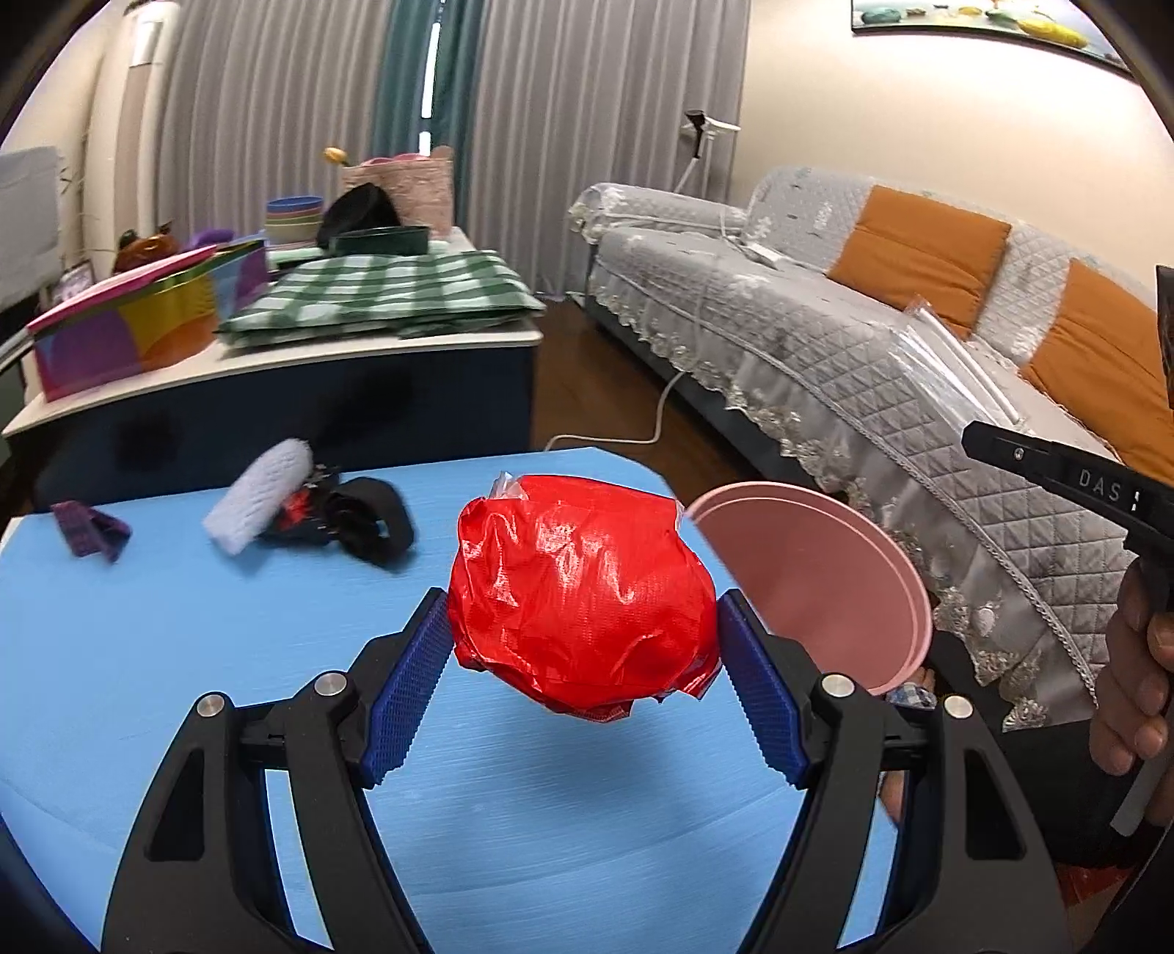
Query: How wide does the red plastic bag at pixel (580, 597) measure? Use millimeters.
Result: 68
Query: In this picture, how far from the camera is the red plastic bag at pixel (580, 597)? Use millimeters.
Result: 103
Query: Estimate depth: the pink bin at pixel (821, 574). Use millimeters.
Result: 443
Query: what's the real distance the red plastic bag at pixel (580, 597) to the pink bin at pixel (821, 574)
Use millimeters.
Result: 435
